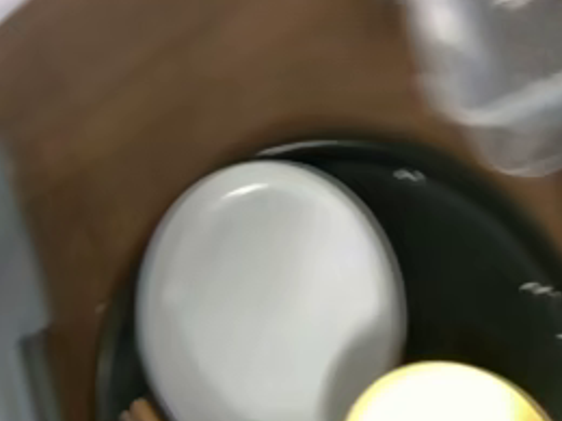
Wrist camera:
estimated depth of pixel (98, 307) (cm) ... 54.0
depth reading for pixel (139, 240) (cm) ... 52.3
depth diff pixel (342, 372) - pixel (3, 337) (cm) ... -12.0
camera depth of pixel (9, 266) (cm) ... 56.5
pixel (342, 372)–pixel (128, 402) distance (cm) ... 17.4
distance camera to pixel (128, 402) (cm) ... 50.7
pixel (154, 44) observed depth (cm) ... 53.0
